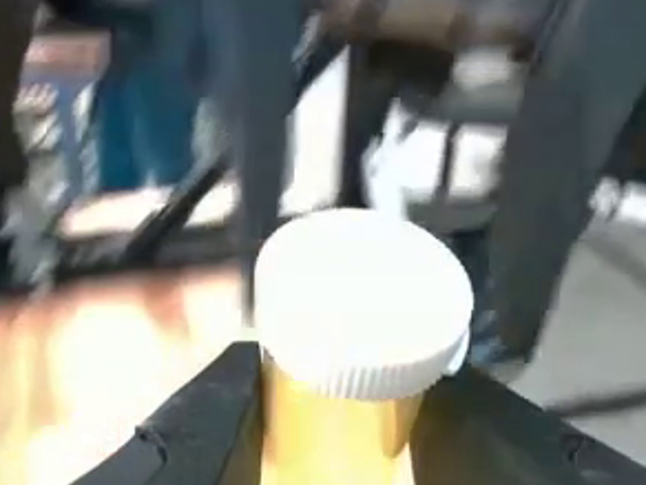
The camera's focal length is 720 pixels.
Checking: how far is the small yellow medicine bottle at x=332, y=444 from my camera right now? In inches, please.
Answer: 3.7 inches.
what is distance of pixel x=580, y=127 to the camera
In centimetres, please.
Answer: 12.7 centimetres.
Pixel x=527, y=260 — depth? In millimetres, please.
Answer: 123 millimetres.
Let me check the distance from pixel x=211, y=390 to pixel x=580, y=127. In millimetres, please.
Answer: 81 millimetres.
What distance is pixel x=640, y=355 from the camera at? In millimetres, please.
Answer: 2067 millimetres.
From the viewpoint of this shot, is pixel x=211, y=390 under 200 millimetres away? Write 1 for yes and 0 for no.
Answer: 1
